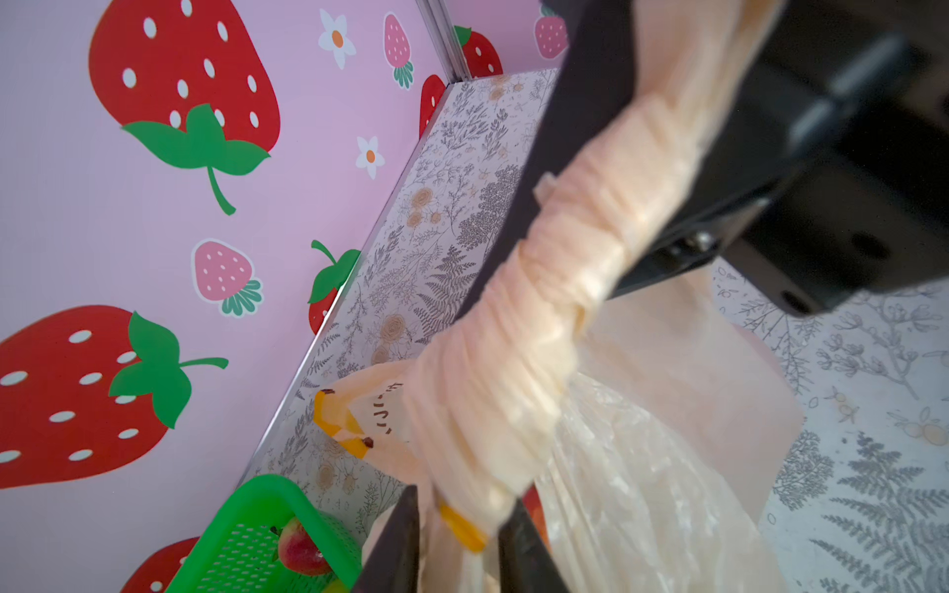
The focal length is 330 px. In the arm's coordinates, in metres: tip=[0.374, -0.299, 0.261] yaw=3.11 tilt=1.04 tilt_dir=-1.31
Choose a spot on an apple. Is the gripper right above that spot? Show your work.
Apple: pixel (298, 552)
Where the gripper would land: (579, 504)
Gap right in the picture: about -0.256 m
Gap up in the picture: about -0.035 m
Picture right, in the arm's axes = (cos(yaw), sin(yaw)) = (cos(3.11), sin(3.11)) = (-1.000, 0.032)
Picture up, in the arm's axes = (-sin(yaw), cos(yaw)) = (-0.032, -1.000)
Move = gap right * picture right + gap up * picture up = -0.256 * (-1.000, 0.032) + (-0.035) * (-0.032, -1.000) = (0.257, 0.027) m
Target = tip + move = (0.374, -0.299) + (0.257, 0.027) = (0.631, -0.272) m
Distance to move = sqrt(0.257^2 + 0.027^2) = 0.258 m
Lined up (within 0.02 m)? 0.258 >= 0.02, so no
